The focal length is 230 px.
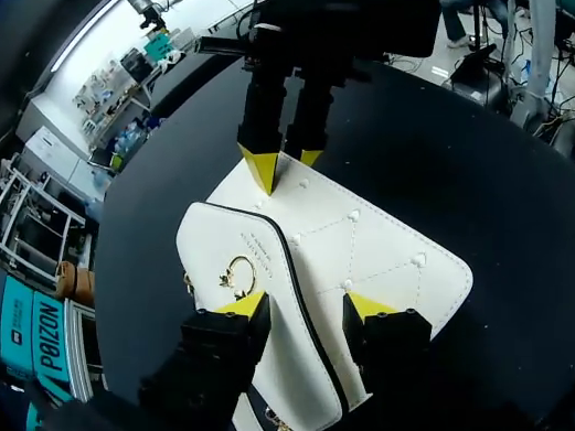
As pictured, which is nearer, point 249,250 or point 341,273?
point 341,273

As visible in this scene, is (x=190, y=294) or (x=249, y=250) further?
(x=190, y=294)

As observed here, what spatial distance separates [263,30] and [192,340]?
15.2 centimetres

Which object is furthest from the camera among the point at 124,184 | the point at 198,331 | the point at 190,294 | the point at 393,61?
the point at 393,61

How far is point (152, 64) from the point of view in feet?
10.713

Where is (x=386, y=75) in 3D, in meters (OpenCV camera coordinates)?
(0.128, -0.186, 0.248)

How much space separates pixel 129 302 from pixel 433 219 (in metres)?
0.398

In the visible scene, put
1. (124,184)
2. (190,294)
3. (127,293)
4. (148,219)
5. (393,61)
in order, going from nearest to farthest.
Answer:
(190,294) → (127,293) → (148,219) → (124,184) → (393,61)

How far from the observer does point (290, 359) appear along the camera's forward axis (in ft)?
0.352

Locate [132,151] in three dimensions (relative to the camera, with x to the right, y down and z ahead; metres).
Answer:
(-1.104, -0.443, 1.349)

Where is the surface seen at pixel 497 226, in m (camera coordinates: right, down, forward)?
(0.154, 0.009, 0.121)

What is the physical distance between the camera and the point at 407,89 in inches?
8.68

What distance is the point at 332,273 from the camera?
0.130 metres

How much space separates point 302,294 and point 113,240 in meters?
0.474

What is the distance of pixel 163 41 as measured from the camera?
3036 millimetres

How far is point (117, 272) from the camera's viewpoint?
1.104ft

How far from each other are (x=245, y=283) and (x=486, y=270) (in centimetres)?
16.7

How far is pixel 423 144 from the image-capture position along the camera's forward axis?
18.2 cm

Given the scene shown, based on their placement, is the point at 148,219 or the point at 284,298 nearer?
the point at 284,298

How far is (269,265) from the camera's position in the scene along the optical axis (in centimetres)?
14.1

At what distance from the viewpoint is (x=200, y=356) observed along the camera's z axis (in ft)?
0.215

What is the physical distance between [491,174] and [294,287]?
0.182 metres

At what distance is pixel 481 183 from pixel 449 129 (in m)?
0.067
